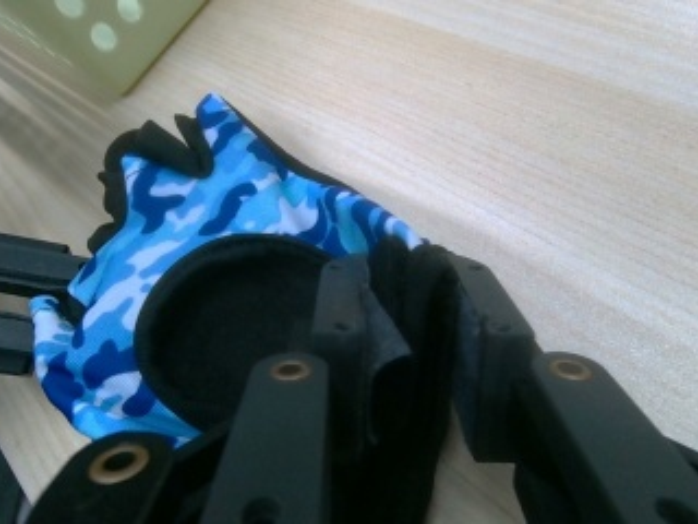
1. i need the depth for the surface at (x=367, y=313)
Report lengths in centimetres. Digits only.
8.2
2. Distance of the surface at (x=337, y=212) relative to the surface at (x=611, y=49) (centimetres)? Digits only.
9.5
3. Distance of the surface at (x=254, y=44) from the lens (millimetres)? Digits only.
182
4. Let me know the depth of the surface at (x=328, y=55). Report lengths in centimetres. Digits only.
16.7
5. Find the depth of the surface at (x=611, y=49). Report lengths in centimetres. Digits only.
13.1
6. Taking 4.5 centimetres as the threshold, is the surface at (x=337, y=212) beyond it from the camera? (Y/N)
Y.
